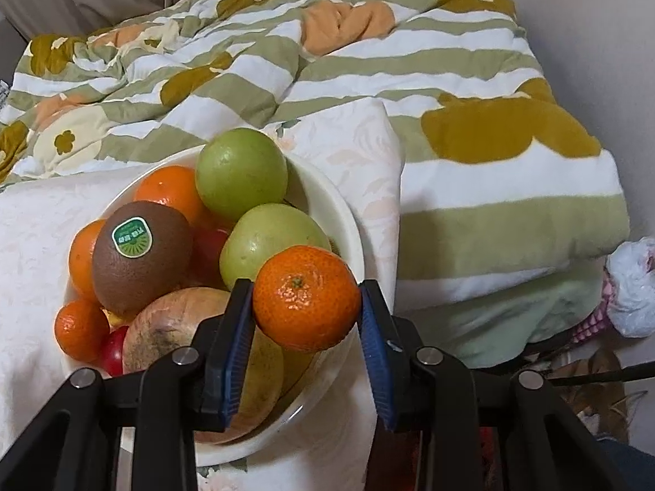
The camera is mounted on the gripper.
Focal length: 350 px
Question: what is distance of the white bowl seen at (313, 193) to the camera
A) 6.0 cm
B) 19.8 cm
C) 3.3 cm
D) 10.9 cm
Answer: B

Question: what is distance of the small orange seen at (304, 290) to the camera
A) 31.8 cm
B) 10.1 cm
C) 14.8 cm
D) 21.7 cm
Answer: B

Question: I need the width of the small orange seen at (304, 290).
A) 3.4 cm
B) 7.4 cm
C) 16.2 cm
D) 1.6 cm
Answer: A

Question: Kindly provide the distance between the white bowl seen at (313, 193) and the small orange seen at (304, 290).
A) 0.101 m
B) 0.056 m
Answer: A

